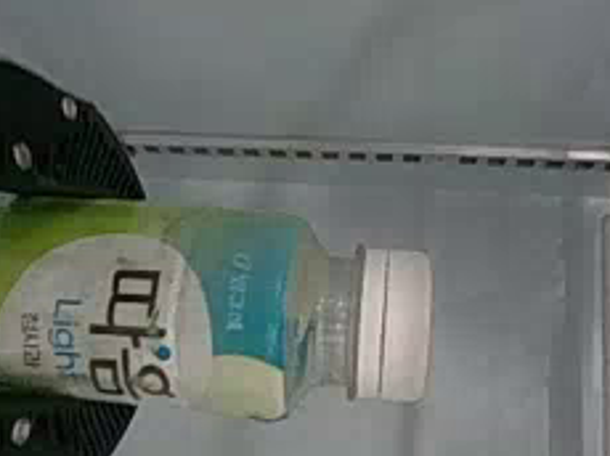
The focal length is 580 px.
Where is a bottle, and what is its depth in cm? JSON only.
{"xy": [120, 300], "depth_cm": 13.4}
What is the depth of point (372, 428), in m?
0.30
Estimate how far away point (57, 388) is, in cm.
14.2
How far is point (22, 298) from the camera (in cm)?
13.7
